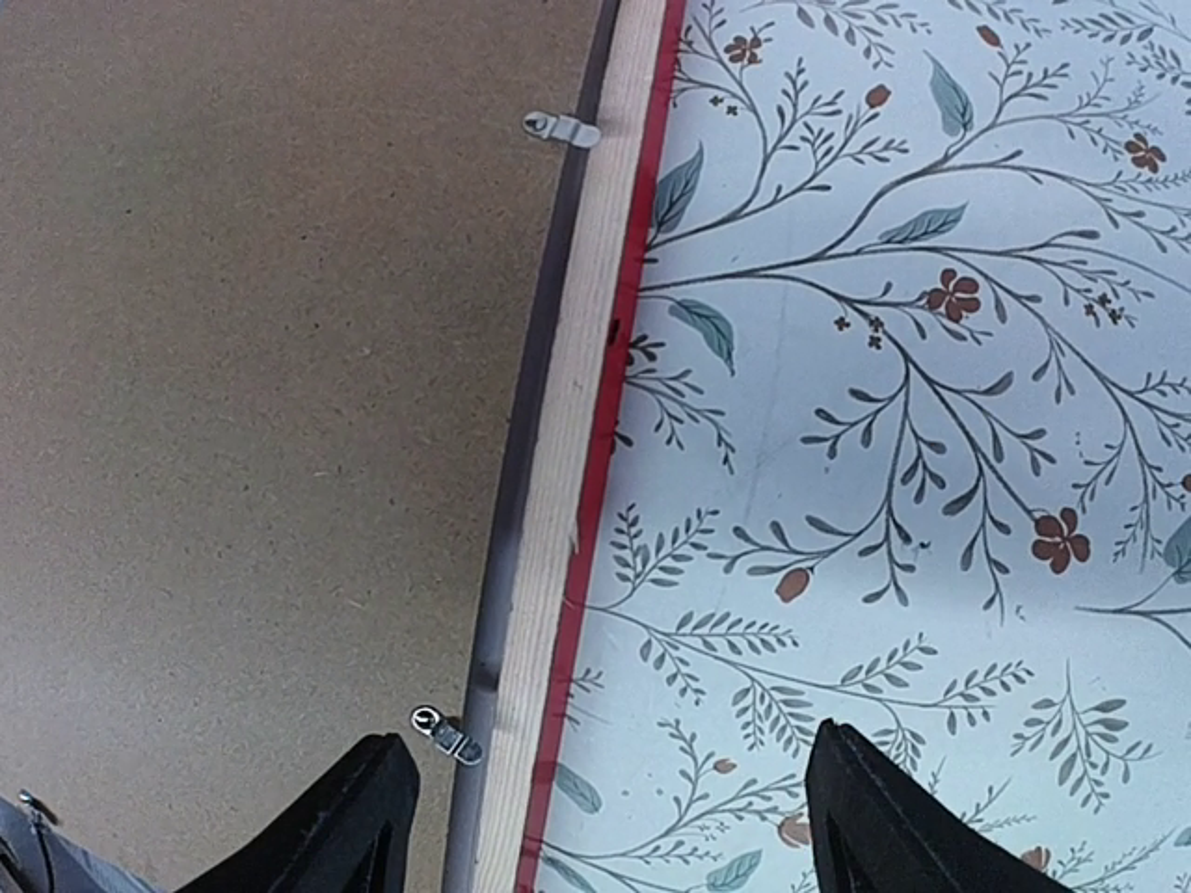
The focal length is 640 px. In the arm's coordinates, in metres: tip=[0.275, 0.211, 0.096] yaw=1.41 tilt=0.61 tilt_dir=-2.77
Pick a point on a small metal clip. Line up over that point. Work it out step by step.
Small metal clip: pixel (564, 129)
Spot straight below the gripper: (710, 642)
Error right in the picture ≈ -0.032 m
Error up in the picture ≈ 0.156 m
Picture right, in the arm's axes = (cos(yaw), sin(yaw)) = (cos(1.41), sin(1.41)) = (0.160, 0.987)
Picture up, in the arm's axes = (-sin(yaw), cos(yaw)) = (-0.987, 0.160)
Move = error right * picture right + error up * picture up = -0.032 * (0.160, 0.987) + 0.156 * (-0.987, 0.160) = (-0.159, -0.007) m
Goal = tip + move = (0.275, 0.211) + (-0.159, -0.007) = (0.116, 0.204) m
Distance to move = sqrt((-0.159)^2 + (-0.007)^2) = 0.159 m
Lined up to begin with (within 0.02 m)? 0.159 >= 0.02, so no
